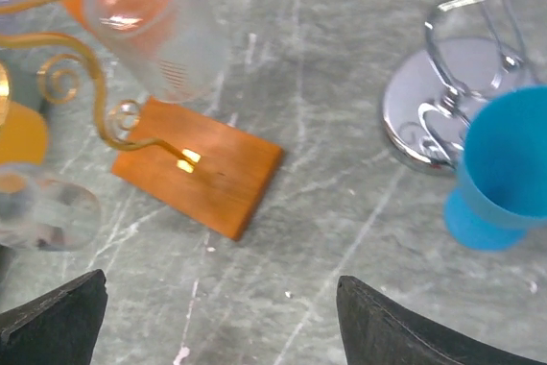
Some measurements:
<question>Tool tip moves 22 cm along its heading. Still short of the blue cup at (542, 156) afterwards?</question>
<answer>Nope.</answer>
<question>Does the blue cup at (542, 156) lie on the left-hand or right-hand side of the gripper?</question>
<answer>To center on the blue cup at (542, 156), the arm must translate right.</answer>
